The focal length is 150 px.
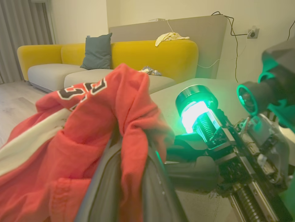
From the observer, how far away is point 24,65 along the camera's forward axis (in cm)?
230.9

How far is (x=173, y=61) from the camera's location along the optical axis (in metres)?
1.45

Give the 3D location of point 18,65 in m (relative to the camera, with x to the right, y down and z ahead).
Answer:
(-2.699, -0.959, 2.858)

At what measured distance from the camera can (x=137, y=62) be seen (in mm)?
1664

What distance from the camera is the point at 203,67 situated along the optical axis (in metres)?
1.64

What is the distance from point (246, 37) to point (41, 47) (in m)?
2.96

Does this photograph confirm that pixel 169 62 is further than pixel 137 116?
Yes

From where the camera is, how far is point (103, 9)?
222.8cm

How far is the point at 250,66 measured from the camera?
1576mm

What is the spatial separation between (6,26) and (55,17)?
96.6 centimetres

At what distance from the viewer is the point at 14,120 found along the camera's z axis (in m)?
1.29

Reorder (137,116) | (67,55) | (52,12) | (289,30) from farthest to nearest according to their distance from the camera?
(52,12)
(67,55)
(289,30)
(137,116)

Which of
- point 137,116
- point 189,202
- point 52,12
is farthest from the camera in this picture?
point 52,12

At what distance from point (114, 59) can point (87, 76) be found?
537mm

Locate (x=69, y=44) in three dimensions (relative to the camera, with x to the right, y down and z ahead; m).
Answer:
(-1.366, -1.148, 2.466)

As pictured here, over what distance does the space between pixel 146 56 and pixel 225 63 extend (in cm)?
86.4

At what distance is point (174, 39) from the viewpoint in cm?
155.5

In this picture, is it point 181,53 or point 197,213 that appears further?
point 181,53

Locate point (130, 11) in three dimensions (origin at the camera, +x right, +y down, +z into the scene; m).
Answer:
(-0.277, -1.581, 2.312)

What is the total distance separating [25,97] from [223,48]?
255.4 cm

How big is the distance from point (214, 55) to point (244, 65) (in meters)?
0.34

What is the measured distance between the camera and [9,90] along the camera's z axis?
2.20 metres

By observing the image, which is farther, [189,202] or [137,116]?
[189,202]
